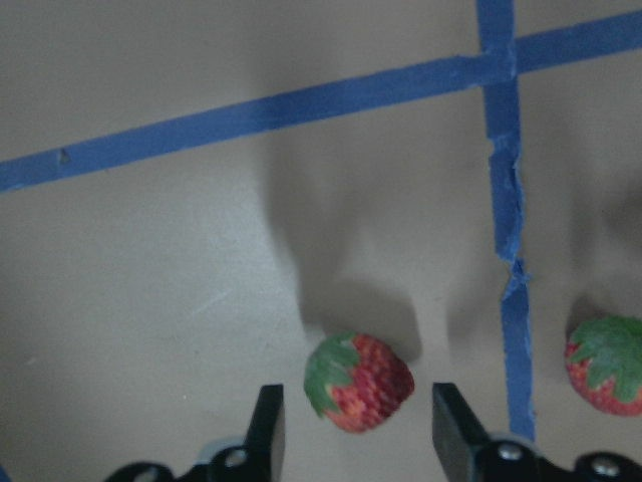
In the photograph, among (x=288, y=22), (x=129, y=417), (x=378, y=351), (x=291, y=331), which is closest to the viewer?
(x=288, y=22)

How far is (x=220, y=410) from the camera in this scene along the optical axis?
0.190 m

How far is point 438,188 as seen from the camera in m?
0.146

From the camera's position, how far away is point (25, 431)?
0.202m

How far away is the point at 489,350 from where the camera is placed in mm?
170

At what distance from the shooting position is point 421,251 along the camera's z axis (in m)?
0.156

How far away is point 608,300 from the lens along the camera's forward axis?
0.159m

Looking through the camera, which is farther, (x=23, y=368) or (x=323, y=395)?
(x=23, y=368)

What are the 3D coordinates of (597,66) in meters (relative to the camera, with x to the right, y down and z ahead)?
(0.077, -0.049, 0.130)

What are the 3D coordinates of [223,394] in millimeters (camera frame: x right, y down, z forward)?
(-40, 61, 186)

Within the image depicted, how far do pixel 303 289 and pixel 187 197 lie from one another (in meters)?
0.050

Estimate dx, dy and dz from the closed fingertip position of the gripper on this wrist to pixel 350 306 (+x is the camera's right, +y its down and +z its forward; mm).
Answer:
(-2, -35, 5)

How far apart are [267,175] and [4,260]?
0.338ft

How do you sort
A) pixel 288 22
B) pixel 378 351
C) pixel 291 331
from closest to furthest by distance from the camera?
pixel 288 22 < pixel 378 351 < pixel 291 331

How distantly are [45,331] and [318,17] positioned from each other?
0.152m

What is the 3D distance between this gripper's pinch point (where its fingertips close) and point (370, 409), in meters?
0.014

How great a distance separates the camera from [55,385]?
19.0 cm

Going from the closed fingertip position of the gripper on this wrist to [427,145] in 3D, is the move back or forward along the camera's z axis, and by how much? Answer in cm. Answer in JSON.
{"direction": "back", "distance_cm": 1.9}

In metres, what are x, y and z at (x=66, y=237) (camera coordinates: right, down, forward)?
(-0.089, -0.002, 0.162)

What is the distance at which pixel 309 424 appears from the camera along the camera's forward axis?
0.190 meters

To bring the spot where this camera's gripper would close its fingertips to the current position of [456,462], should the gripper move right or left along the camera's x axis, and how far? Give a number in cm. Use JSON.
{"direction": "right", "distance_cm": 2.5}

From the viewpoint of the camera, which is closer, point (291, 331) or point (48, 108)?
point (48, 108)

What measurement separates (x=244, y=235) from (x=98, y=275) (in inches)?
2.24

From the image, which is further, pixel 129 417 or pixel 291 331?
pixel 129 417

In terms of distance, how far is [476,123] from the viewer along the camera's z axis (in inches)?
5.43

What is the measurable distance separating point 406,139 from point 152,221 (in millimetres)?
88

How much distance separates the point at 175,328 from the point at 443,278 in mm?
100
